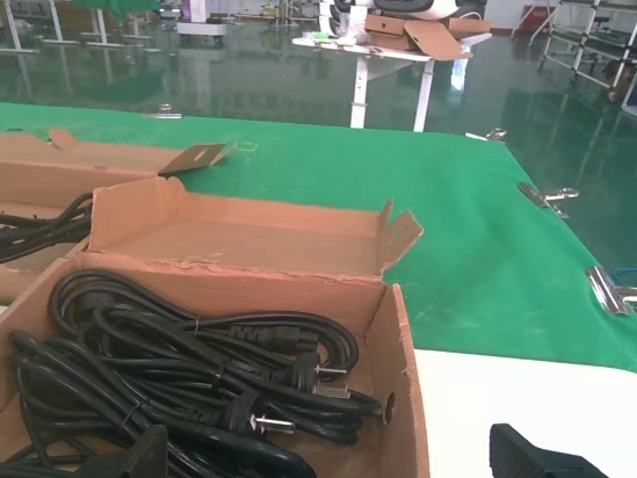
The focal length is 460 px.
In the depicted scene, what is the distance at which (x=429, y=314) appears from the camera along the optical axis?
375 mm

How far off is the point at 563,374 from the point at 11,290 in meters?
0.43

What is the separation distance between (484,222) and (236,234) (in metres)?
0.28

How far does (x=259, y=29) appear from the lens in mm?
5317

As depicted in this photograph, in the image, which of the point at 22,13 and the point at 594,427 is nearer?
the point at 594,427

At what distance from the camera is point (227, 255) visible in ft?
1.36

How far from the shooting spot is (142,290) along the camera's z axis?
1.037 ft

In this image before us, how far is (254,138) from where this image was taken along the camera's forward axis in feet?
2.45

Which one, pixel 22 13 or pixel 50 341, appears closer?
pixel 50 341

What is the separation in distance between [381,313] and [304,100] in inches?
133.82

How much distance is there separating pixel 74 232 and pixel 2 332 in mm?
172

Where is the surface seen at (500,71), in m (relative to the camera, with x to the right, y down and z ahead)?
(1.864, -1.718, 4.760)

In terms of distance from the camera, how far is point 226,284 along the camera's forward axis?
333mm

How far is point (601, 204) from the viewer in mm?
2299

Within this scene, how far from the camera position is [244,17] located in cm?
529.0

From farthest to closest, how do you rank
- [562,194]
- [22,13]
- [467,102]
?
[22,13]
[467,102]
[562,194]

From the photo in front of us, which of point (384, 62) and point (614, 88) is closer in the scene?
point (384, 62)

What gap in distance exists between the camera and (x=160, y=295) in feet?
1.12

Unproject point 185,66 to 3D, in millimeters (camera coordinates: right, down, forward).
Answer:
(-1244, -1603, 4230)

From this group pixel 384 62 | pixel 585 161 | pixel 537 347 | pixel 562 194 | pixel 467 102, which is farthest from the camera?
pixel 467 102

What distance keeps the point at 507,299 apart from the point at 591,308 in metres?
0.07

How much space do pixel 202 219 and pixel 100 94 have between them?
11.915 ft

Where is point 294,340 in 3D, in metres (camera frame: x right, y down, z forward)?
(-0.017, 0.069, 0.308)
